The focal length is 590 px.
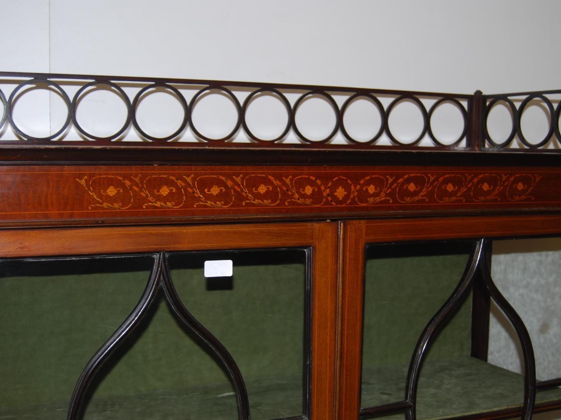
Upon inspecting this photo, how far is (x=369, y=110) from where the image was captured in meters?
1.10

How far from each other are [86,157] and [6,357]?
254 mm

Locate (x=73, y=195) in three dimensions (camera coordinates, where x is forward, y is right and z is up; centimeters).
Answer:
(66, -23, 2)

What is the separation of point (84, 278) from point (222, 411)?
25 cm

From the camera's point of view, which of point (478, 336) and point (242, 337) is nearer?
point (242, 337)

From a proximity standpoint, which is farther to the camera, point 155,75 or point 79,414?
point 155,75

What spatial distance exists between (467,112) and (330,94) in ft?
0.99

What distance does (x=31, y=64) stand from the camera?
890 millimetres

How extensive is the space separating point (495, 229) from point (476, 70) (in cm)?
46

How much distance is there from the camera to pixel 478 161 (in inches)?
32.3

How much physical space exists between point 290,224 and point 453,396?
1.31 ft

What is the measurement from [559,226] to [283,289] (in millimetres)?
439

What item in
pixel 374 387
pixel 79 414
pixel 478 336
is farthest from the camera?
pixel 478 336

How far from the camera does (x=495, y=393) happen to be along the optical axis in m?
0.91

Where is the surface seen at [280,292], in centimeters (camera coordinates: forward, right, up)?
(80, 0, -11)

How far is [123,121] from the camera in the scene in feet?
3.11

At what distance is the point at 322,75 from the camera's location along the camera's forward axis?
3.49ft

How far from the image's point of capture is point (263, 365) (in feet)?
2.73

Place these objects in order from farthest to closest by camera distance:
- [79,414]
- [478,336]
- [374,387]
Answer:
[478,336], [374,387], [79,414]

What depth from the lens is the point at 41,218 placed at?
65 centimetres

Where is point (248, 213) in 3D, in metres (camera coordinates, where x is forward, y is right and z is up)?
(0.72, -0.04, 0.00)

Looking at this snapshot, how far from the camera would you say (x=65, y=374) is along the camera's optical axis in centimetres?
73

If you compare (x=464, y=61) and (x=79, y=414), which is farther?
(x=464, y=61)
